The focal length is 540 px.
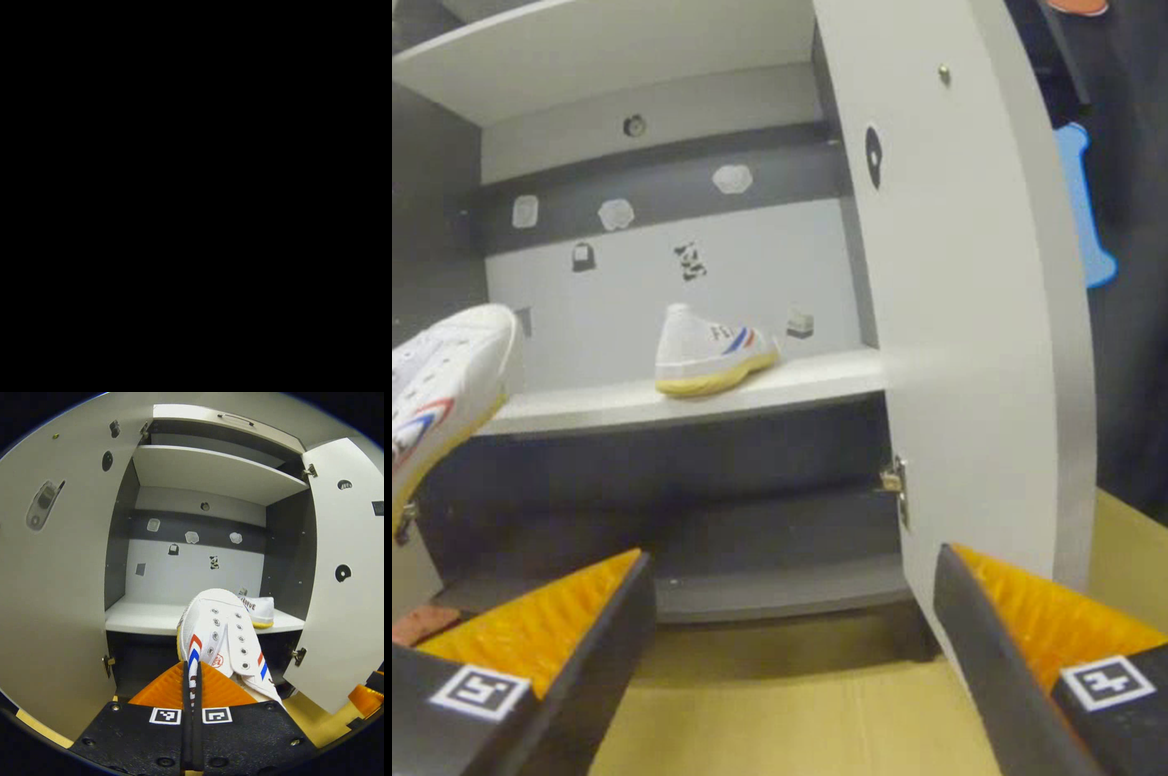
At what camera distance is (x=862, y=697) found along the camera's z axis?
411mm

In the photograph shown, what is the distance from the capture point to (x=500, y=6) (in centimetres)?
49.4

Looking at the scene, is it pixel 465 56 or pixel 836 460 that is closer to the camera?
pixel 465 56

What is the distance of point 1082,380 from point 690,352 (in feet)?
1.014

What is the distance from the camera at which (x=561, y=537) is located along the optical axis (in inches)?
23.16

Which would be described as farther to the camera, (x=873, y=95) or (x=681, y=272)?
(x=681, y=272)

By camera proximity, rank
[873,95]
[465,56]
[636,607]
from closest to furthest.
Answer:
[636,607], [873,95], [465,56]

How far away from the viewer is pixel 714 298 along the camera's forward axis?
683 millimetres

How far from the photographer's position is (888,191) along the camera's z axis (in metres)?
0.280

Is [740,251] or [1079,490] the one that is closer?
[1079,490]

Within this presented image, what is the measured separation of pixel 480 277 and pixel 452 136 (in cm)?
23.7

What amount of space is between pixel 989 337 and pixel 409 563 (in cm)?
55.2

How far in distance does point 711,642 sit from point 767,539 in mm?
156

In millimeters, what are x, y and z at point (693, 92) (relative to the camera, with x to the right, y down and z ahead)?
(-124, -464, 628)

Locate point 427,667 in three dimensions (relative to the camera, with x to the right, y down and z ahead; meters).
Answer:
(-0.066, 0.062, 0.070)

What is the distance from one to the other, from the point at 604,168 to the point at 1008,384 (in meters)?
0.671

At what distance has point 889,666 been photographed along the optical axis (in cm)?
45.3

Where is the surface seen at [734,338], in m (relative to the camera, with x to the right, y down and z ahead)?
(-0.037, -0.046, 0.436)

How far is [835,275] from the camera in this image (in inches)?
26.47

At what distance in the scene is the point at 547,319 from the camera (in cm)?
69.3

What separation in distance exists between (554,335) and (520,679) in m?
0.691

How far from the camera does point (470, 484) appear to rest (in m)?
0.567

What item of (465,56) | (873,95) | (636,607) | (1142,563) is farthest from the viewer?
(1142,563)
